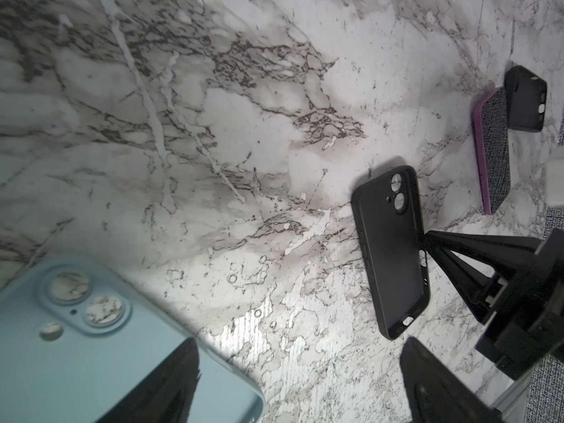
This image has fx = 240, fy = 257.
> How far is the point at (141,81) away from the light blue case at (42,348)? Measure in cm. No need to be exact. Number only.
12
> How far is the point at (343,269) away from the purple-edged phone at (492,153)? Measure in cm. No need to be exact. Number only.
26
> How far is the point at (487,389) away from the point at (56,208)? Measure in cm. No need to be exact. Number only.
61
